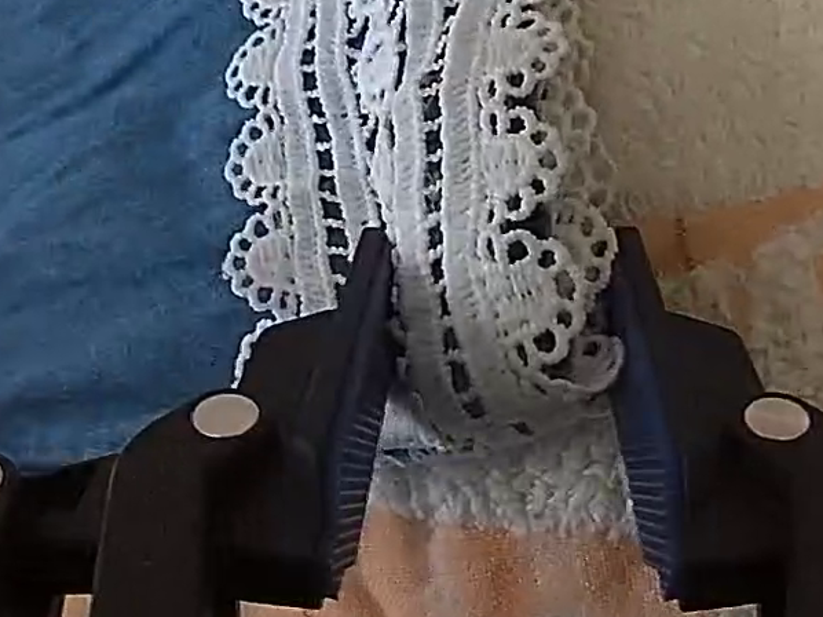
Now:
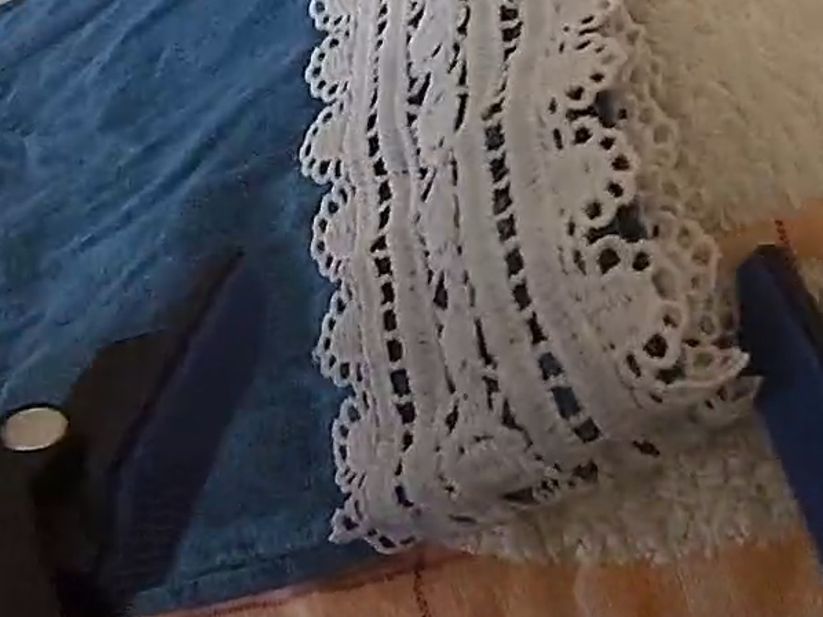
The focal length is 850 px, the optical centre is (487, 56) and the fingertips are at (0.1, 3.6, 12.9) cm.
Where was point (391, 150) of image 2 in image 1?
[329, 91]
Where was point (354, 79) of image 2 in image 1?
[288, 6]
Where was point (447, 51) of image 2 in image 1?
out of view
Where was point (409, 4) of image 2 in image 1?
out of view
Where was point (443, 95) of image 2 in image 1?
[383, 47]
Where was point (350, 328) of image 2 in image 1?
[277, 255]
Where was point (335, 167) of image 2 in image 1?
[262, 93]
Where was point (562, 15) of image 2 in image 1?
out of view
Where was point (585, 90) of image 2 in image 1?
[525, 78]
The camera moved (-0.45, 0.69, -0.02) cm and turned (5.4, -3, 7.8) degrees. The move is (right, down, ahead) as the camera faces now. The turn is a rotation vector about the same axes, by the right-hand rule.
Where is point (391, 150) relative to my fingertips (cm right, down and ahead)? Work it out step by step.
In image 1: (329, 91)
Lens distortion: small
With the camera's turn undone = (329, 91) rotated by (-5.4, 3, -7.8) degrees = (385, 189)
Shift in y = 189 - 150 = 39 px
Pixels from centre = 189 - 56 = 133 px
Depth = (focal length · move down - pixels from centre · move ahead) / shift = (850 · 0.69 - 133 · (-0.02)) / 39 = (586.5 - (-2.66)) / 39 = 589.16 / 39 = 15.1 cm
Right of the camera = (x - centre x) · depth / focal length = (391 - 487) · 15.1 / 850 = -1.7 cm
Down from the camera = (y - centre y) · depth / focal length = (150 - 56) · 15.1 / 850 = 1.7 cm
Offset = (right, down, depth) - fingertips = (-1.7, 1.7, 15.1) - (0.1, 3.6, 12.9) = (-1.8, -1.9, 2.2) cm
Between the fingers? no
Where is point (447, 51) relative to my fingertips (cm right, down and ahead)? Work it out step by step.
In image 1: out of view, so can't triangulate
Depth by eye ≈ 14.7 cm
Right of the camera = (x - centre x) · depth / focal length = (447 - 487) · 14.7 / 850 = -0.7 cm
Down from the camera = (y - centre y) · depth / focal length = (51 - 56) · 14.7 / 850 = -0.1 cm
Offset = (right, down, depth) - fingertips = (-0.7, -0.1, 14.7) - (0.1, 3.6, 12.9) = (-0.8, -3.7, 1.8) cm
Between the fingers? no
